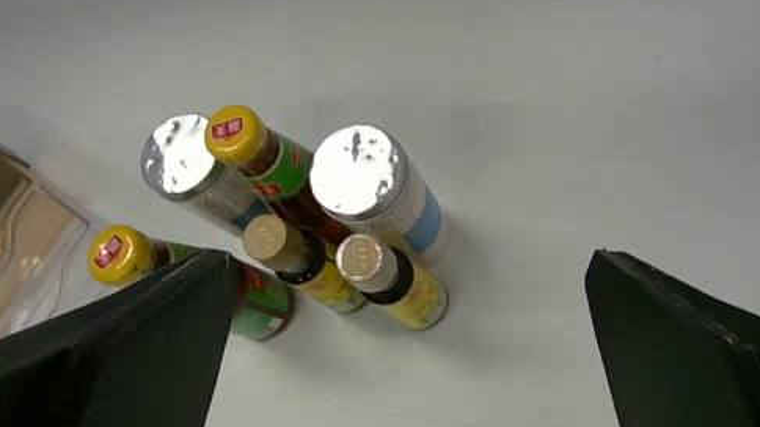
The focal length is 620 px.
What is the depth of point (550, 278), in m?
0.45
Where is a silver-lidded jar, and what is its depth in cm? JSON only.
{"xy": [181, 171], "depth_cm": 38.5}
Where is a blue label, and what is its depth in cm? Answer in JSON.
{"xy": [421, 236], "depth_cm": 41.2}
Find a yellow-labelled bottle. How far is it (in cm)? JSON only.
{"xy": [379, 270], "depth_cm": 33.1}
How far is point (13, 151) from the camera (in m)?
0.62
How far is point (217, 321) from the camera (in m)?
0.14
